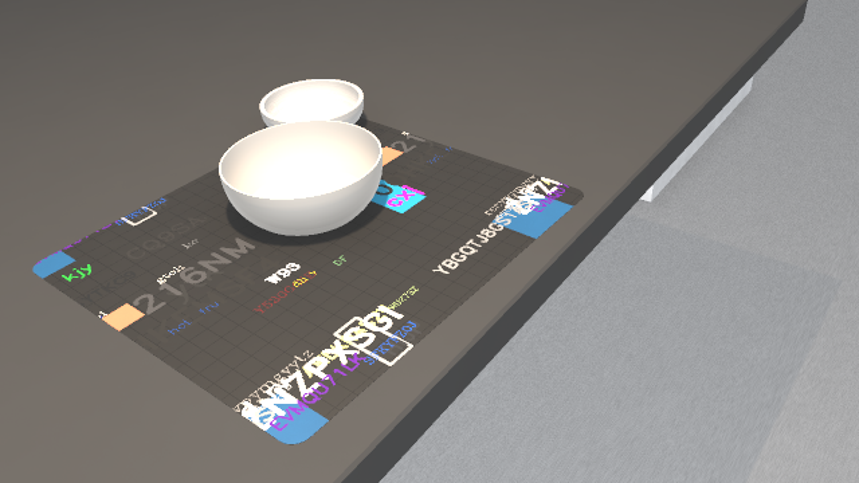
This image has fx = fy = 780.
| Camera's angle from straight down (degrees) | 55 |
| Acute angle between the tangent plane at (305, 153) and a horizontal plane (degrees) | 64 |
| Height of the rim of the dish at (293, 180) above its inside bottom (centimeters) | 3.5 |
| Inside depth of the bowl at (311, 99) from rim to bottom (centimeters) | 2.4 |
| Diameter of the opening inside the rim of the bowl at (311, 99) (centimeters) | 7.8 |
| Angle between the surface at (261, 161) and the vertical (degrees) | 22 |
